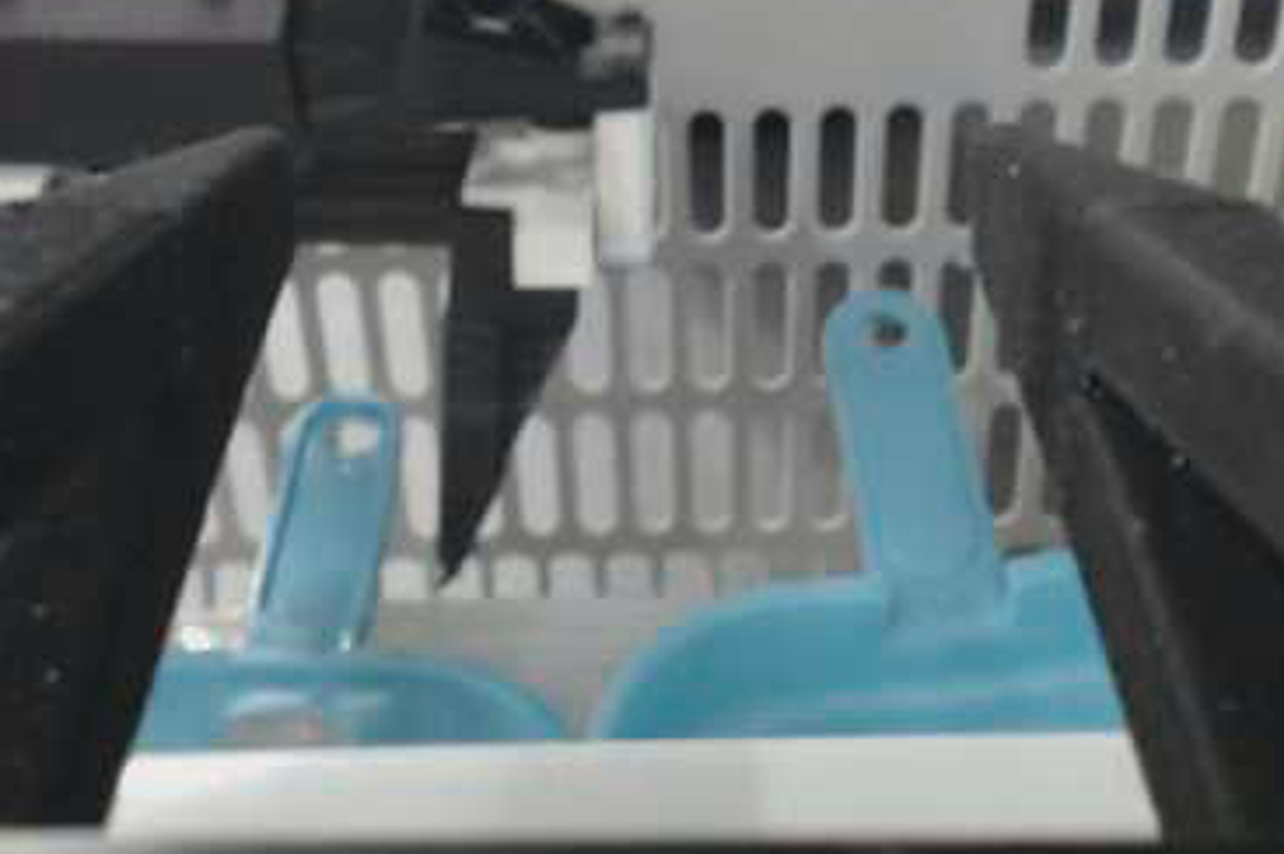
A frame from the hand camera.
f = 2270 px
Compared to 1 centimetre, is the handle near (x=925, y=519) wider?
(1) No
(2) Yes
2
Depth estimate for the handle near (x=925, y=519), please.
(1) 39 centimetres
(2) 55 centimetres
(3) 77 centimetres
1
